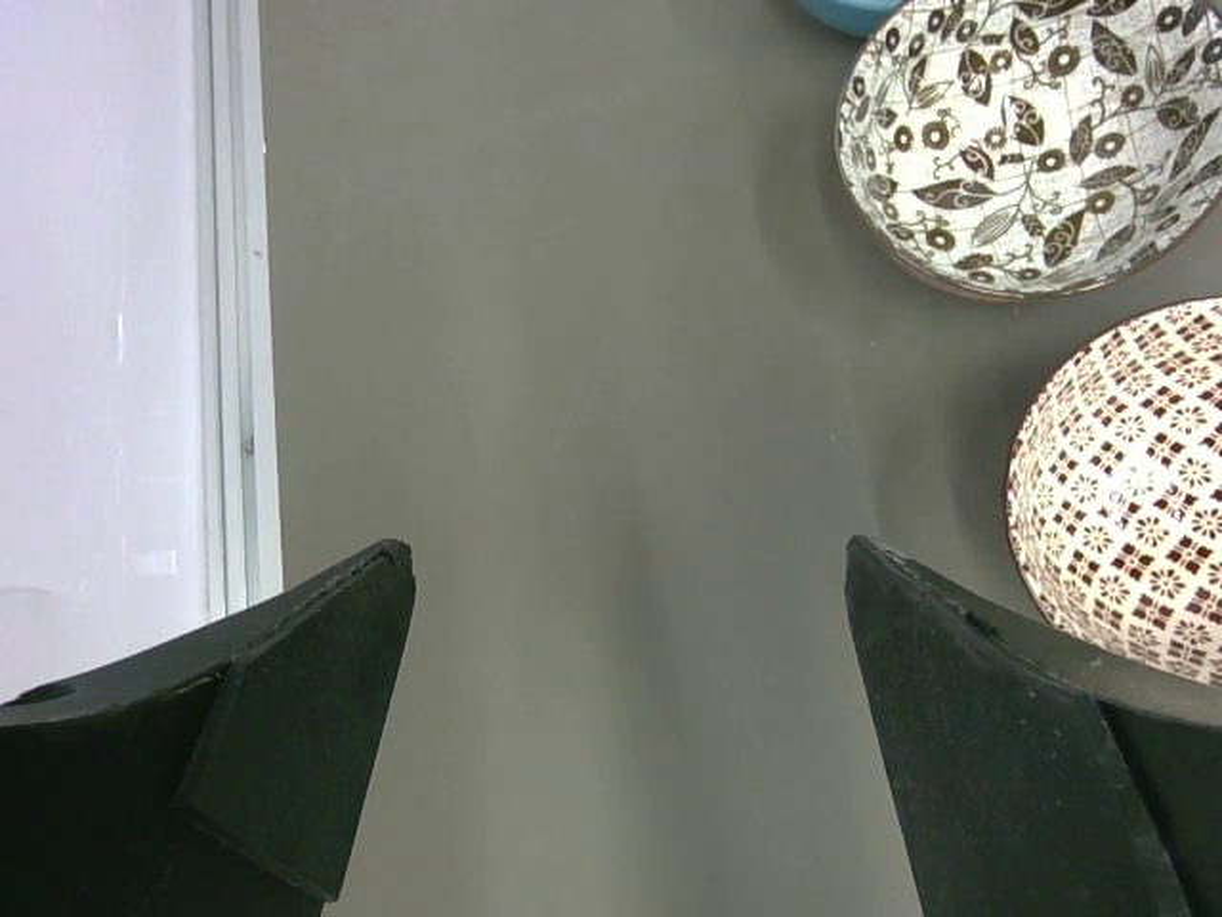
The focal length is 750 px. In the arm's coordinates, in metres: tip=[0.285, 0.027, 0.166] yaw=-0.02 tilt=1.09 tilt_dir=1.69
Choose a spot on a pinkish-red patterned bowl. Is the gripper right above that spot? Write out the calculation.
Pinkish-red patterned bowl: at (1137, 505)
Spot straight below the gripper: (725, 582)
Gap right in the picture ≈ 0.140 m
Gap up in the picture ≈ 0.024 m
Picture right, in the arm's axes = (cos(yaw), sin(yaw)) = (cos(-0.02), sin(-0.02)) = (1.000, -0.020)
Picture up, in the arm's axes = (-sin(yaw), cos(yaw)) = (0.020, 1.000)
Move = gap right · picture right + gap up · picture up = 0.140 · (1.000, -0.020) + 0.024 · (0.020, 1.000) = (0.140, 0.021) m
New position = tip + move = (0.285, 0.027) + (0.140, 0.021) = (0.425, 0.048) m
Length of the move = √(0.140² + 0.021²) = 0.142 m
Lined up (within 0.02 m)? 0.142 ≥ 0.02, so no
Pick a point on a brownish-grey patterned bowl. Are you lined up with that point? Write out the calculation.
Brownish-grey patterned bowl: at (1032, 144)
Spot straight below the gripper: (725, 582)
Gap right in the picture ≈ 0.120 m
Gap up in the picture ≈ 0.158 m
Picture right, in the arm's axes = (cos(yaw), sin(yaw)) = (cos(-0.02), sin(-0.02)) = (1.000, -0.020)
Picture up, in the arm's axes = (-sin(yaw), cos(yaw)) = (0.020, 1.000)
Move = gap right · picture right + gap up · picture up = 0.120 · (1.000, -0.020) + 0.158 · (0.020, 1.000) = (0.123, 0.156) m
New position = tip + move = (0.285, 0.027) + (0.123, 0.156) = (0.408, 0.183) m
Length of the move = √(0.123² + 0.156²) = 0.199 m
Lined up (within 0.02 m)? 0.199 ≥ 0.02, so no
